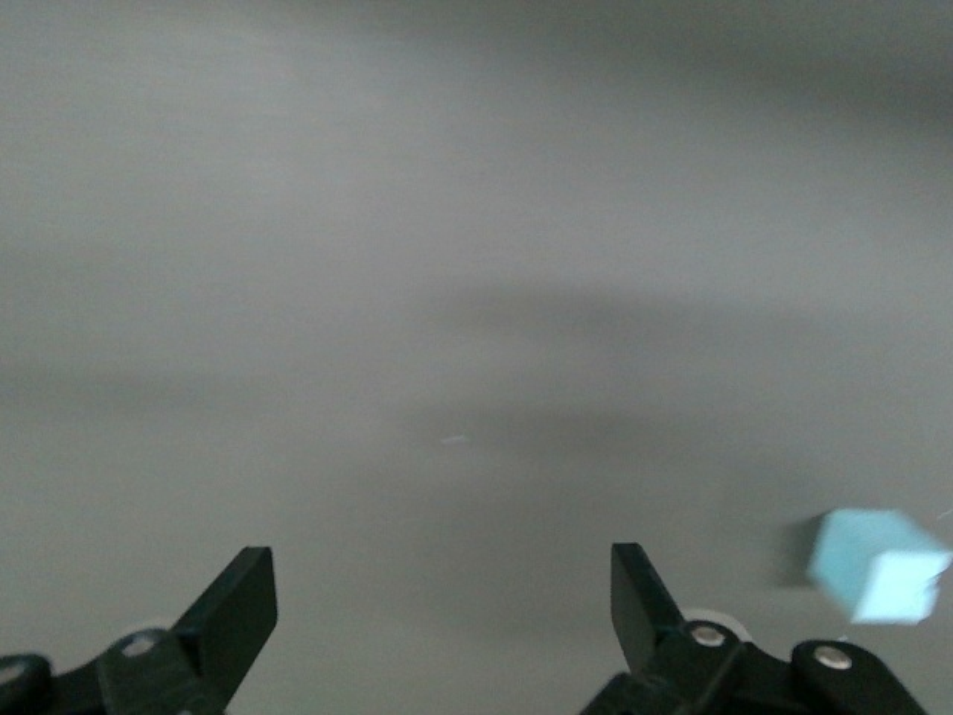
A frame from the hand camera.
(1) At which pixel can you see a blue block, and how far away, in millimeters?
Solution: (877, 563), 426 millimetres
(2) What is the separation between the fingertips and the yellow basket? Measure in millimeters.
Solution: The camera can't see the yellow basket from here.
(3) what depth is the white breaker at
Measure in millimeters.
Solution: I can't see the white breaker here.
